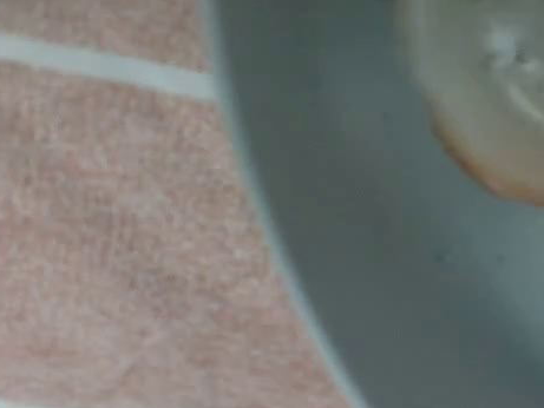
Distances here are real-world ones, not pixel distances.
How long would a straight line from point 517,40 to point 374,73 be?
Answer: 15 mm
How far apart, point to point, are point 181,291 and point 528,370?
A: 63 mm
B: 39 mm
Answer: B
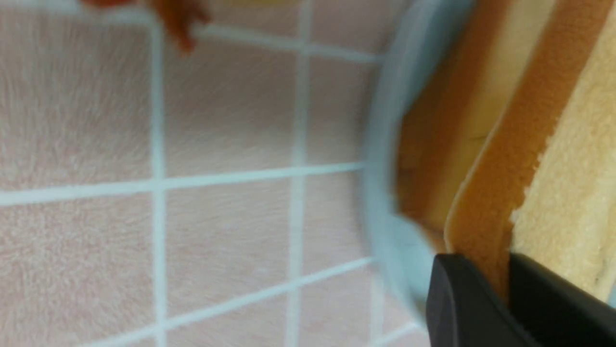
How long would a straight line from point 383,109 to point 90,143 be?
A: 101 mm
B: 421 mm
C: 862 mm
D: 206 mm
Answer: A
How far apart, point to point, are point 20,71 and point 193,151?
A: 17 mm
B: 44 mm
C: 28 mm
D: 69 mm
Answer: B
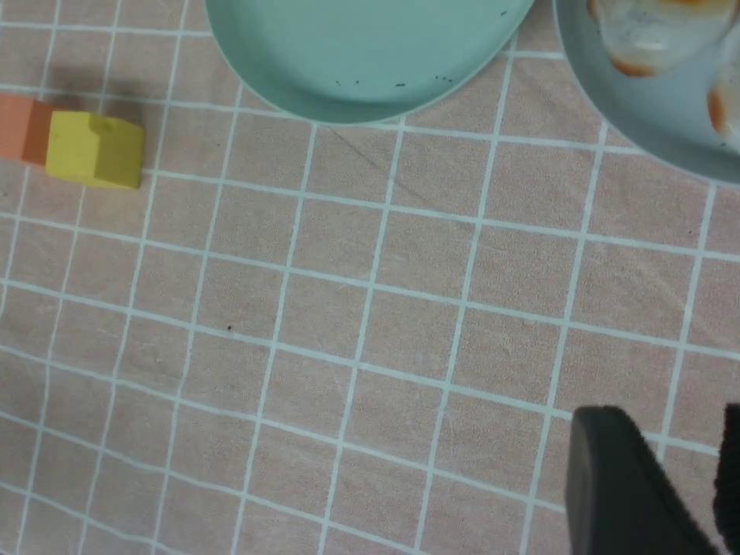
How long would a straight line from point 678,238 to the cloth at pixel 347,308 be?
A: 157 mm
B: 109 mm
Answer: A
How far apart, point to point, are point 371,433 and point 87,251?
A: 205 mm
B: 99 mm
Answer: A
